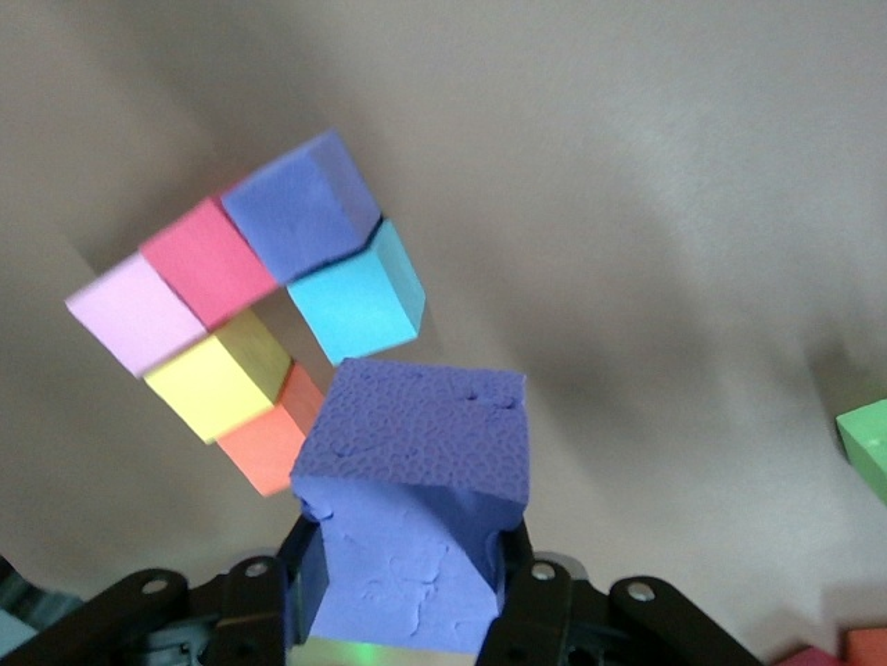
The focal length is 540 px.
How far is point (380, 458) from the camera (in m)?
0.14
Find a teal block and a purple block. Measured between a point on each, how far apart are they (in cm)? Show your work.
Teal block: pixel (362, 304), depth ~ 32.1 cm
Purple block: pixel (128, 308), depth ~ 32.6 cm
Gap across the image ~ 14.4 cm
Depth gap = 32.6 - 32.1 = 0.5 cm
Straight-line distance = sqrt(gap across the image**2 + depth gap**2) = sqrt(14.4**2 + 0.5**2) = 14.4 cm
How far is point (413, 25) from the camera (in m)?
0.29
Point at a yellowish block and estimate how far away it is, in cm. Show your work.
Pixel: (223, 382)
Edge pixels: (176, 412), (279, 345)
Span in pixels = sqrt((279 - 176)**2 + (412 - 345)**2) = 123 px
Physical span ~ 8.3 cm
Distance from the camera = focal length * physical span / span in pixels = 540 * 8.3 / 123 = 36.4 cm
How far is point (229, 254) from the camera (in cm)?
31.0
